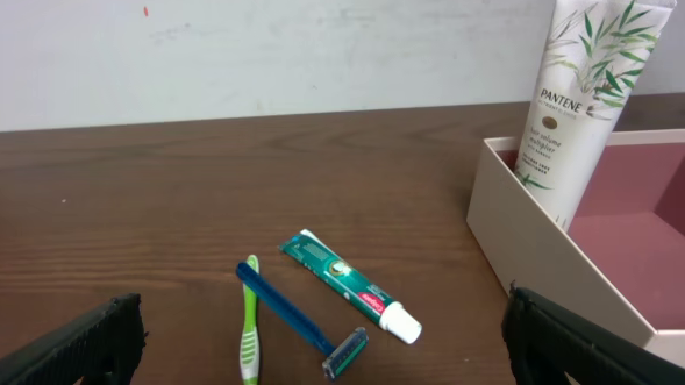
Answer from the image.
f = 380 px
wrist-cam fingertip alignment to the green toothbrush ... Left by 0.044 metres and down by 0.137 metres
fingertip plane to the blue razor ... 0.098 metres
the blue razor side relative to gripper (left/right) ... Right
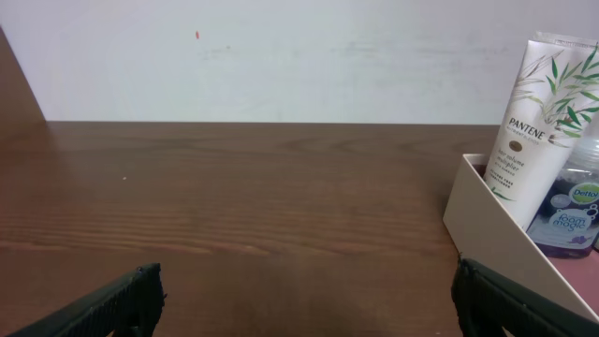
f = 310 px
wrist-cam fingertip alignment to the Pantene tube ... Right by 0.190 metres and up by 0.012 metres
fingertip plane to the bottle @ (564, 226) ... 0.167 metres
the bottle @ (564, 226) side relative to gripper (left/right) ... Right
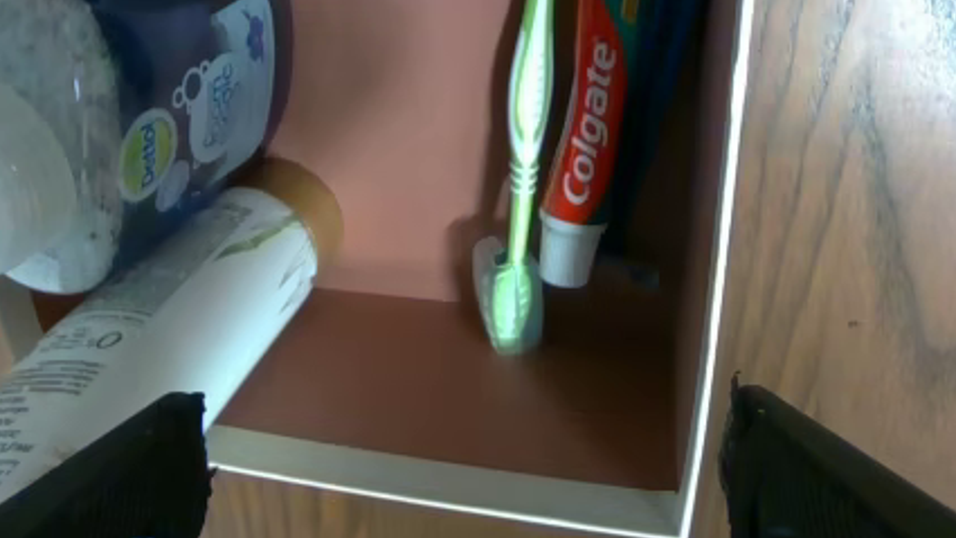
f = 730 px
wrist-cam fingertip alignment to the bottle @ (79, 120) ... Left by 0.079 metres and up by 0.012 metres
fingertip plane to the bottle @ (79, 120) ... 0.075 metres
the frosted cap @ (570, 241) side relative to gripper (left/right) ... Right
